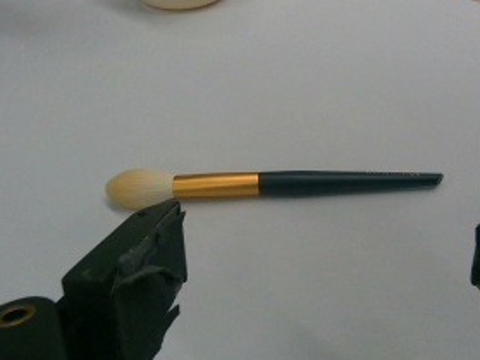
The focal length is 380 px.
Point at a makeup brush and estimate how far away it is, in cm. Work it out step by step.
Pixel: (140, 186)
Edge pixels: (107, 189), (401, 189)
Size in pixels = 401 - 107 = 294 px
Physical size ~ 16.1 cm
Distance = focal length * physical size / size in pixels = 380 * 16.1 / 294 = 20.8 cm
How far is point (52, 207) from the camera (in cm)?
20.5
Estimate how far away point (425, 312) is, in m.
0.166
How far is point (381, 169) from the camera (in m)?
0.224
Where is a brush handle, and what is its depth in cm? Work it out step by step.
Pixel: (279, 183)
Edge pixels: (258, 183), (437, 183)
Size in pixels = 437 - 258 = 179 px
Physical size ~ 10.1 cm
Distance = focal length * physical size / size in pixels = 380 * 10.1 / 179 = 21.4 cm
